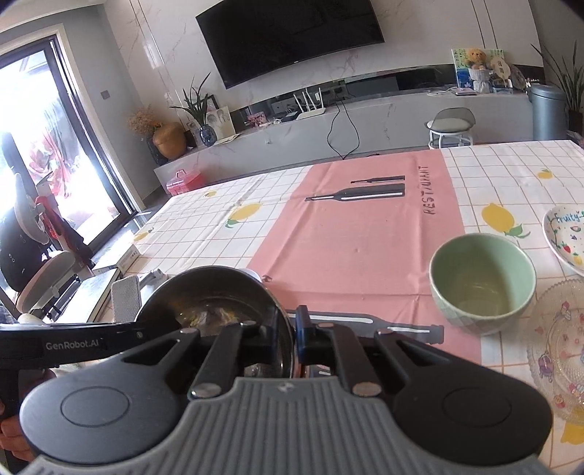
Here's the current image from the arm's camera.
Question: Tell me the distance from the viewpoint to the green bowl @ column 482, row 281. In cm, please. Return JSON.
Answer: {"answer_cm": 21.5}

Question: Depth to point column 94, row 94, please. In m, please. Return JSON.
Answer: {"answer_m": 1.847}

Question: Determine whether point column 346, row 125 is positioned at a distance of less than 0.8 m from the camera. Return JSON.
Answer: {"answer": false}

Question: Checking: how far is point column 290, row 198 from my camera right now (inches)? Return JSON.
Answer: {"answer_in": 20.2}

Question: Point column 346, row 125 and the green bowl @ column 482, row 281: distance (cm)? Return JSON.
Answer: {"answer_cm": 159.6}

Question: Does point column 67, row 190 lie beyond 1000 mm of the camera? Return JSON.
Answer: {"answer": true}

